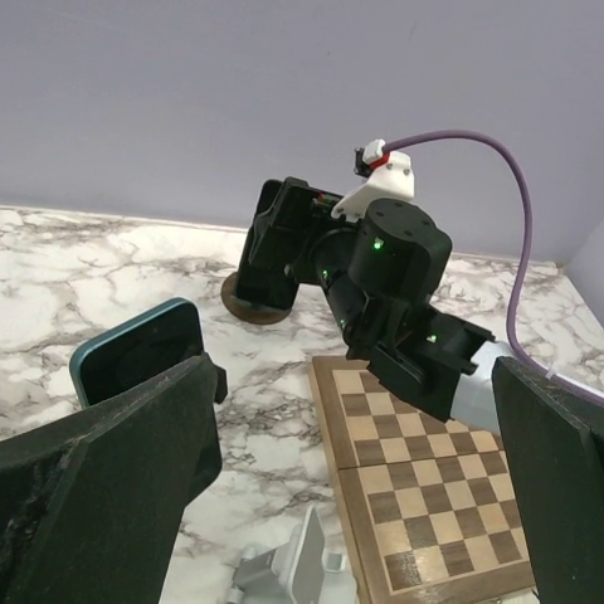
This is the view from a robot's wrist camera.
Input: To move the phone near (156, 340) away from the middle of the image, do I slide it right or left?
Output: Left.
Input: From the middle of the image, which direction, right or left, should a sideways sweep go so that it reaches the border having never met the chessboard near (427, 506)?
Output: Left.
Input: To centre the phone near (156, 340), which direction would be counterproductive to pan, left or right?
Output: Right.
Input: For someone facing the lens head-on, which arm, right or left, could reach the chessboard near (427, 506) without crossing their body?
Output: Left.
